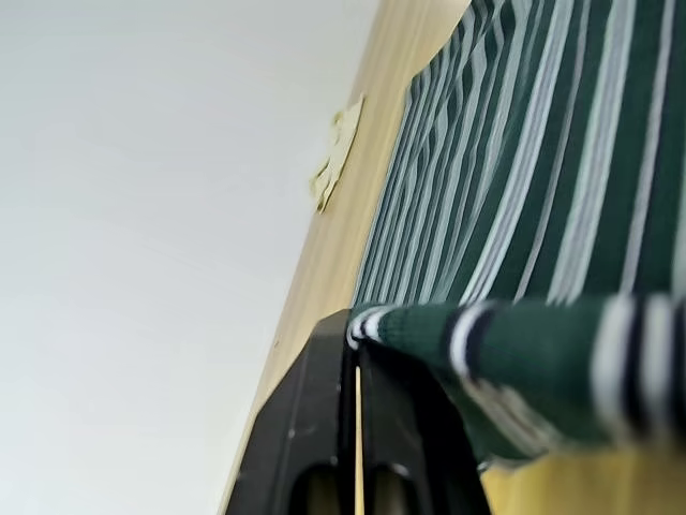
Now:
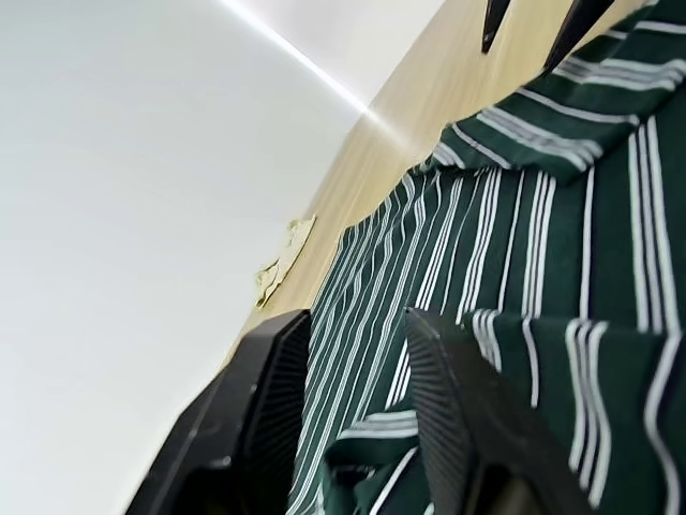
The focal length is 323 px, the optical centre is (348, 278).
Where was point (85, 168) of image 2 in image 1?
[136, 90]
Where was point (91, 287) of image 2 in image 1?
[175, 208]
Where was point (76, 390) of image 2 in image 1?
[189, 299]
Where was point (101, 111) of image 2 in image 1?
[133, 23]
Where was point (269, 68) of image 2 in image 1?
out of view
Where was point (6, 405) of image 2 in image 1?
[137, 317]
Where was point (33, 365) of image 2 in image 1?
[149, 282]
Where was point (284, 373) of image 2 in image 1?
on the gripper
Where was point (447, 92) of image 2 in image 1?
out of view
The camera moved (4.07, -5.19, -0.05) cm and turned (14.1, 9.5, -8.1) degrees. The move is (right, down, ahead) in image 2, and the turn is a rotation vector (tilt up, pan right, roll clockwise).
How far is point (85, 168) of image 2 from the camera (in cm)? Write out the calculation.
Same point in image 1: (136, 90)
Lens distortion: small
With the camera's turn undone = (136, 90) rotated by (-14.1, -9.5, 8.1) degrees = (107, 139)
Parallax in y = 139 − 168 = -29 px
Pixels from centre = 139 − 278 = -139 px
Depth = (focal length × move down − pixels from centre × move ahead) / parallax = (323 × (-5.19) − (-139) × (-0.05)) / (-29) = (-1676.37 − 6.95) / (-29) = -1683.32 / (-29) = 58.0 cm
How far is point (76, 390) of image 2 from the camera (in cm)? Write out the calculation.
Same point in image 1: (189, 299)
Lens distortion: small
With the camera's turn undone = (189, 299) rotated by (-14.1, -9.5, 8.1) degrees = (99, 358)
Parallax in y = 358 − 390 = -32 px
Pixels from centre = 358 − 278 = 80 px
Depth = (focal length × move down − pixels from centre × move ahead) / parallax = (323 × (-5.19) − 80 × (-0.05)) / (-32) = (-1676.37 − (-4)) / (-32) = -1672.37 / (-32) = 52.3 cm
